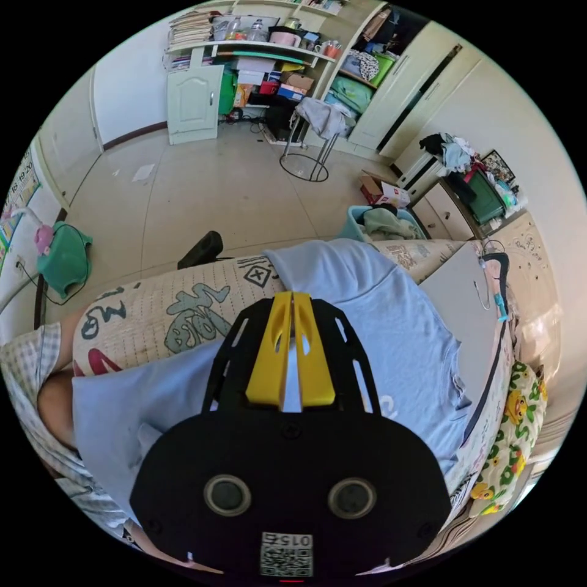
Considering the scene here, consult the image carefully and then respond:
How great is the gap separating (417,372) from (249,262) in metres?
0.34

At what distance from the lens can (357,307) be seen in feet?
0.80

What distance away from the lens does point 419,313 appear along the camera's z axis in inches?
11.08

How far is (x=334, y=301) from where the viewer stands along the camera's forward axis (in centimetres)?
23.5

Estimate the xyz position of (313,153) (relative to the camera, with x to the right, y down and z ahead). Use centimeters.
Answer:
(20.7, -134.6, 129.3)

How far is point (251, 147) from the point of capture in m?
1.12

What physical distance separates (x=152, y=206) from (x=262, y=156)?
0.89 meters

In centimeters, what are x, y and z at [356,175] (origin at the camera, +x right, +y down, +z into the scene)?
(62.7, -116.2, 135.3)

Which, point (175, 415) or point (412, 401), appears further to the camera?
point (412, 401)

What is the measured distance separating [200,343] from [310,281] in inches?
6.08

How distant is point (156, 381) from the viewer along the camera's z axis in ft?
0.43

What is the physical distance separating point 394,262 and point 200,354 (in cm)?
35.6

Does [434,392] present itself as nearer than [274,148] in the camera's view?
Yes

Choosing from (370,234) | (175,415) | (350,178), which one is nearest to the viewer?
(175,415)

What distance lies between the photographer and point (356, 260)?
26.9cm

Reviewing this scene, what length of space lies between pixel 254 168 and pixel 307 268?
1.21 m

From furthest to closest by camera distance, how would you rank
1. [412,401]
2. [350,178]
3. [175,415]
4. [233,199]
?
[350,178], [233,199], [412,401], [175,415]

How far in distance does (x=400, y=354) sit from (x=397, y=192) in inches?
59.43

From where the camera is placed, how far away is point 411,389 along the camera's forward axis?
22.7 centimetres

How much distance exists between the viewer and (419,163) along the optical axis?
1050mm

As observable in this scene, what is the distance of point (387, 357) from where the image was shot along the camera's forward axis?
232 mm

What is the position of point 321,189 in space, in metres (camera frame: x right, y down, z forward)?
(0.224, -0.780, 1.118)
